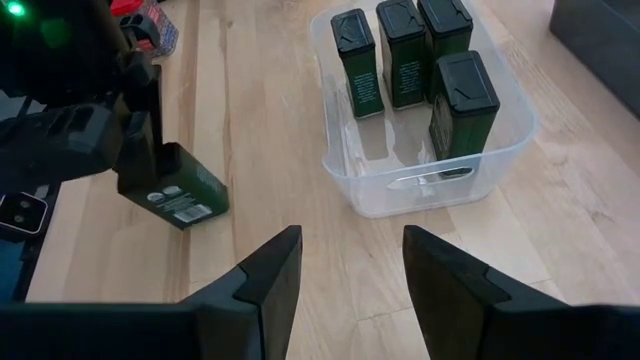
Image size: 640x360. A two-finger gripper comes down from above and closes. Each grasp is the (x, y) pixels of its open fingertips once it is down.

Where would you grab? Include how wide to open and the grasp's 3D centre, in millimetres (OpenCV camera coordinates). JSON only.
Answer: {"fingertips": [[402, 154], [473, 215]], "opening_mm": 69, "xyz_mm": [83, 1, 235]}

